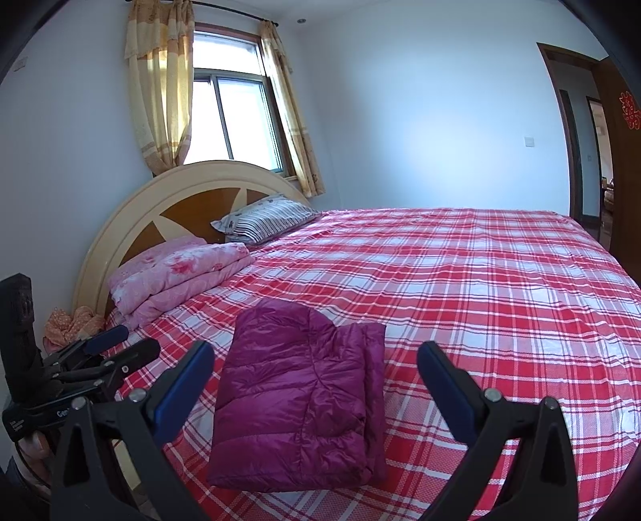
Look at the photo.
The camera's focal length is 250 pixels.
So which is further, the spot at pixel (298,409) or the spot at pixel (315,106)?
the spot at pixel (315,106)

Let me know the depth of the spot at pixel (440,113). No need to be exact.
approximately 5 ft

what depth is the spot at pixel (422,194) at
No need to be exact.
approximately 7 ft

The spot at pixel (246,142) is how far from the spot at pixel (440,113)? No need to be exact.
approximately 5 ft

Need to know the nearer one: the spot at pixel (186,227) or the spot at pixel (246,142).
the spot at pixel (186,227)

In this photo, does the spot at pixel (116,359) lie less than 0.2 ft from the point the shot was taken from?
no

